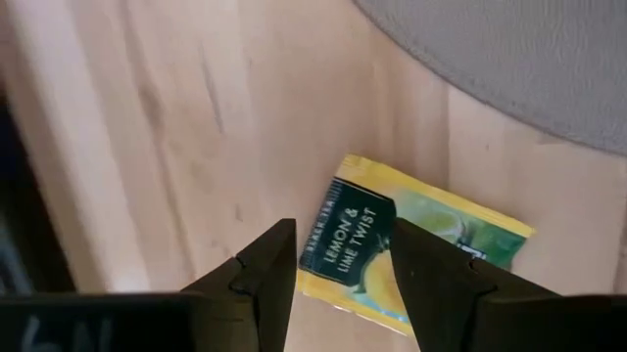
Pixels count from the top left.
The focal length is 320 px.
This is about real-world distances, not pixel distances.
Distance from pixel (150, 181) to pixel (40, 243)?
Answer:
2.5 inches
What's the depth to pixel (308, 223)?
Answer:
5.1 inches
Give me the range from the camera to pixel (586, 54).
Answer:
3.9 inches
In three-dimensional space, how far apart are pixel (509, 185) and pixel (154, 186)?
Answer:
5.6 inches
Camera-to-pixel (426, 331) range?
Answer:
3.1 inches
